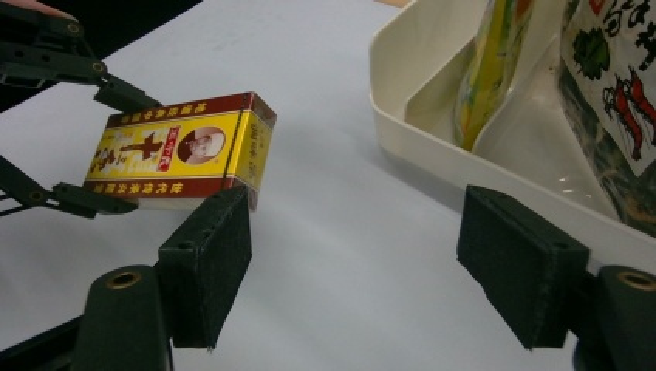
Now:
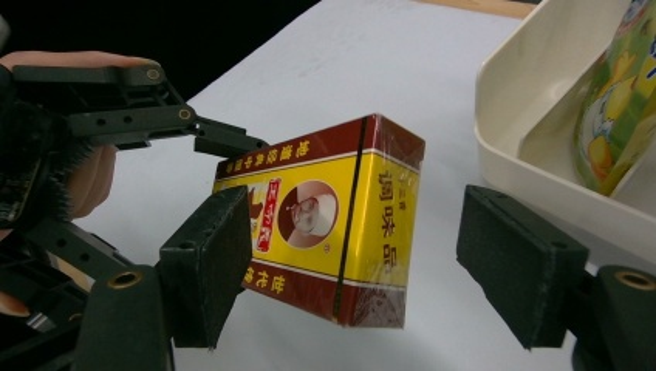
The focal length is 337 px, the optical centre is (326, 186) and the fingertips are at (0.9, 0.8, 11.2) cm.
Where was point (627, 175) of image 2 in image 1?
[481, 132]
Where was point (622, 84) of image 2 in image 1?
[480, 59]
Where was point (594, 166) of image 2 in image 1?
[462, 127]
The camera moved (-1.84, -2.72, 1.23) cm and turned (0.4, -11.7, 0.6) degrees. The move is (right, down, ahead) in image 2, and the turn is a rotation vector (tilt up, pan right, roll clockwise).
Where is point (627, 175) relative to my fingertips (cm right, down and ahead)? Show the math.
Same point in image 1: (481, 132)
Lens distortion: small
With the camera's turn undone = (481, 132) rotated by (-0.4, 11.7, -0.6) degrees = (574, 125)
Shift in x = 574 - 627 = -53 px
Pixels from centre = 574 - 326 = 248 px
Depth = (focal length × move right - pixels from centre × move ahead) / shift = (337 × (-1.84) - 248 × 1.23) / (-53) = (-620.08 - 305.04) / (-53) = -925.12 / (-53) = 17.5 cm
Right of the camera ≈ 15.8 cm
Down from the camera ≈ -0.6 cm
From the fingertips = (right, down, depth) - fingertips = (15.8, -0.6, 17.5) - (0.9, 0.8, 11.2) = (14.9, -1.4, 6.3) cm
Between the fingers? no
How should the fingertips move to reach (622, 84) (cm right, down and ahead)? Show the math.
Same point in image 1: (480, 59)
Lens distortion: small
With the camera's turn undone = (480, 59) rotated by (-0.4, 11.7, -0.6) degrees = (571, 44)
Shift in x = 571 - 622 = -51 px
Pixels from centre = 571 - 326 = 245 px
Depth = (focal length × move right - pixels from centre × move ahead) / shift = (337 × (-1.84) - 245 × 1.23) / (-51) = (-620.08 - 301.35) / (-51) = -921.43 / (-51) = 18.1 cm
Right of the camera ≈ 16.1 cm
Down from the camera ≈ -5.5 cm
From the fingertips = (right, down, depth) - fingertips = (16.1, -5.5, 18.1) - (0.9, 0.8, 11.2) = (15.2, -6.3, 6.9) cm
Between the fingers? no
